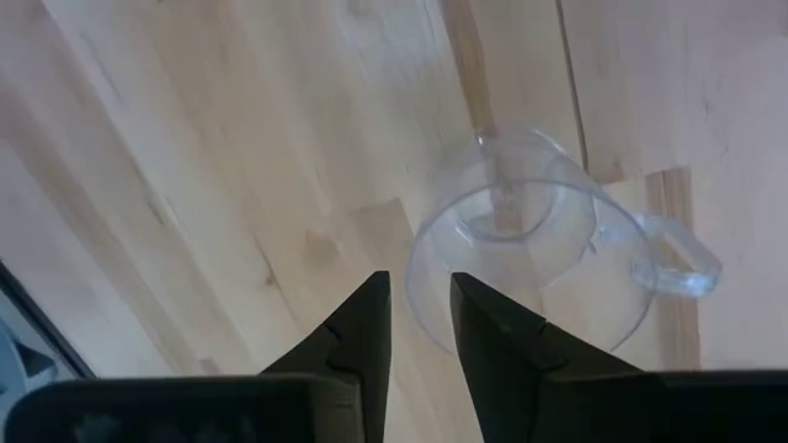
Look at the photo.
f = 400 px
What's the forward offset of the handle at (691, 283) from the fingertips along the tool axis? Approx. 80 millimeters.
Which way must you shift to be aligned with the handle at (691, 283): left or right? Right, judging by the image.
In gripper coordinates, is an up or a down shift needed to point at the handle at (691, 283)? The gripper should go down.
